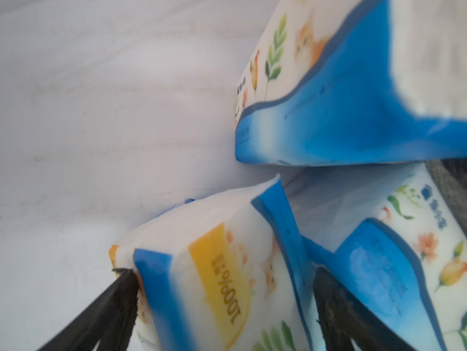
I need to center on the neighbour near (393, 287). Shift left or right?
Right.
